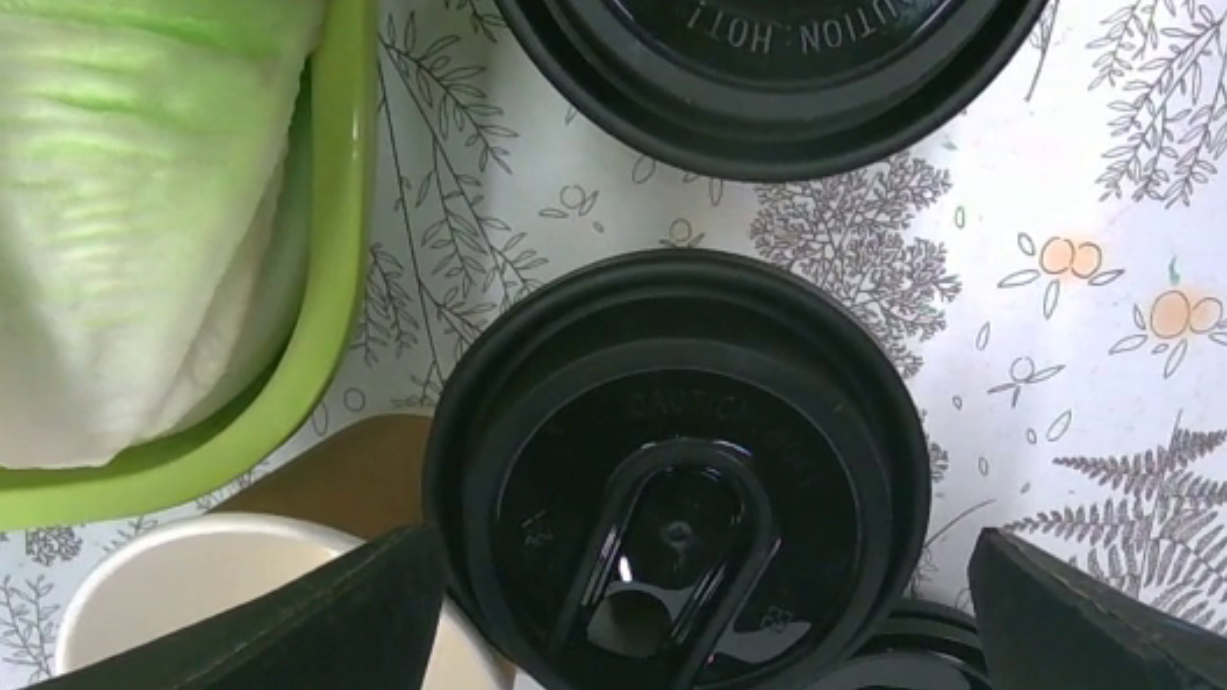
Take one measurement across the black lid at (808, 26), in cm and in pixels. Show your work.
Physical size ≈ 7.5 cm
Opposite edges: (512, 26), (1030, 26)
Size in pixels = 1030 - 512 = 518 px
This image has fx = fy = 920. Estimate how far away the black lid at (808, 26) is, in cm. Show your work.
Depth = focal length × physical size / size in pixels = 920 × 7.5 / 518 = 13.3 cm
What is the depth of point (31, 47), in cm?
10.3
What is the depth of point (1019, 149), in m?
0.228
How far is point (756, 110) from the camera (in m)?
0.127
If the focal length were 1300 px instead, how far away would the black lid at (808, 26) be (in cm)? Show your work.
Depth = focal length × physical size / size in pixels = 1300 × 7.5 / 518 = 18.8 cm
